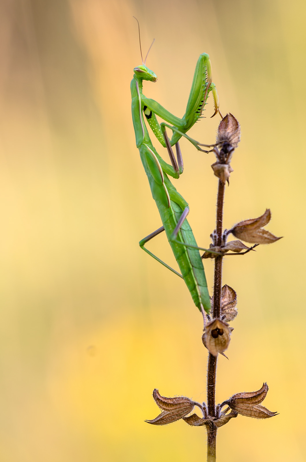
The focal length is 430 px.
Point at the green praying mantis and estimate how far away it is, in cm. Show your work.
Position in the image: (161, 170)
Edges: (149, 50), (202, 313)
Apparent size = √((202 − 149)² + (313 − 50)²) = 268 px
Real size ≈ 6.0 cm
Distance = focal length × real size ÷ apparent size = 430 × 6.0 ÷ 268 = 9.6 cm
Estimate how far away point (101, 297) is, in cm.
14.7
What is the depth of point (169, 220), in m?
0.094
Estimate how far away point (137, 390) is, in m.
0.132
